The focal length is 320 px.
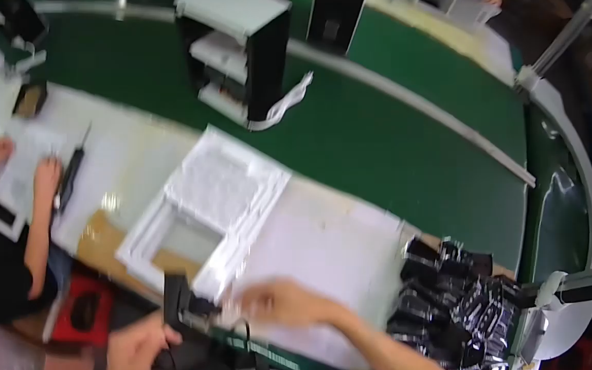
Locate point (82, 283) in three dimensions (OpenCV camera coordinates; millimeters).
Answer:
(-846, 378, 1014)

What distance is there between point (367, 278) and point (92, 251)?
668mm

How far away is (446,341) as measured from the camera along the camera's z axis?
62.6 cm

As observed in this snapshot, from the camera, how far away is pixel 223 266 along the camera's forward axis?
1.966ft

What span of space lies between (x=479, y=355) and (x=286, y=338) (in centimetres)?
51.0

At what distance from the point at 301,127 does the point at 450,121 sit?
1.637 feet

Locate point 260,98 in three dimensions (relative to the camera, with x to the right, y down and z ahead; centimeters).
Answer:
(-8.1, -21.3, 76.3)

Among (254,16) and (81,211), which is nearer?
(254,16)

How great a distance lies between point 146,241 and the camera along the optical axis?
60.7 cm

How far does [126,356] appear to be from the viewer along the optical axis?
0.317 m

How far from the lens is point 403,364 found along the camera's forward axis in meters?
0.363

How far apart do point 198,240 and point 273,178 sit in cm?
22.9

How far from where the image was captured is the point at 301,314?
0.420 m

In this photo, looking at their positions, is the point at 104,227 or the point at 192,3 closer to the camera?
the point at 192,3

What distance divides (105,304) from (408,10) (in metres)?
1.870

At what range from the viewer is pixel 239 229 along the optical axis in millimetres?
630

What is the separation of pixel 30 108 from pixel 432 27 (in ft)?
5.193

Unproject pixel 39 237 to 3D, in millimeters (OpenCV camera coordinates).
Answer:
(-652, 115, 614)

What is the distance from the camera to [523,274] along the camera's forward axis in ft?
2.708

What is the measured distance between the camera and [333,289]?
705mm
